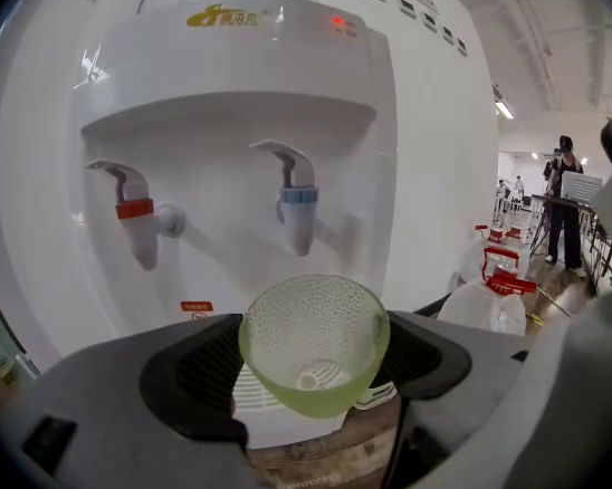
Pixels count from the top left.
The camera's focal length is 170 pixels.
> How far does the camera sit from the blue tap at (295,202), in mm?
About 103 millimetres from the camera.
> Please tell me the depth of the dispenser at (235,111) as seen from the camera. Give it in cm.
Looks like 10.1 centimetres.
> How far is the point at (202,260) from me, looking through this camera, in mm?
Close to 147 millimetres.
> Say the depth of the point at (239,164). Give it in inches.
Maybe 5.0 inches.
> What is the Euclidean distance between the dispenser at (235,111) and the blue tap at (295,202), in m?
Straight line: 0.090 metres.
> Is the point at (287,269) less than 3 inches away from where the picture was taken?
No.
